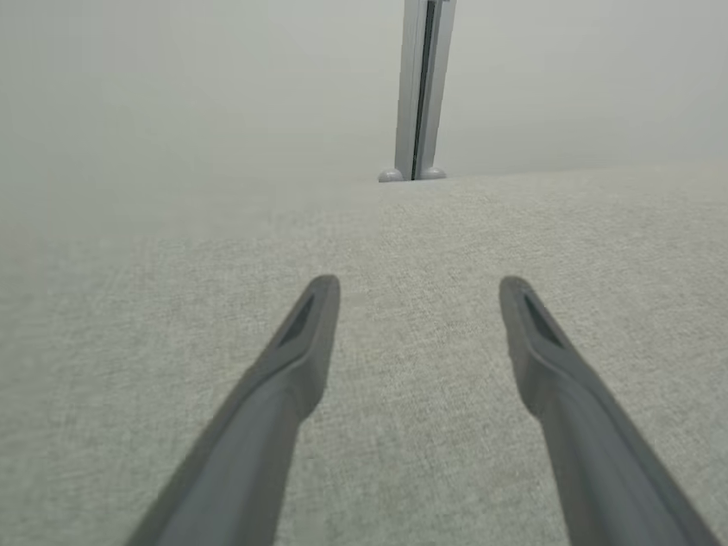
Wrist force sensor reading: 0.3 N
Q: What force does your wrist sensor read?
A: 0.3 N
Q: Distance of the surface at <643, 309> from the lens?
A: 0.198m.
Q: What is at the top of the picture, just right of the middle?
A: A grey upright post
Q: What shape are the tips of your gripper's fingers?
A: Rounded and tapered
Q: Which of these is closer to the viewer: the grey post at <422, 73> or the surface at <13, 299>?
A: The surface at <13, 299>.
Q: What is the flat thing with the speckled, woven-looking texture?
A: It is a grey surface that looks covered in fabric.
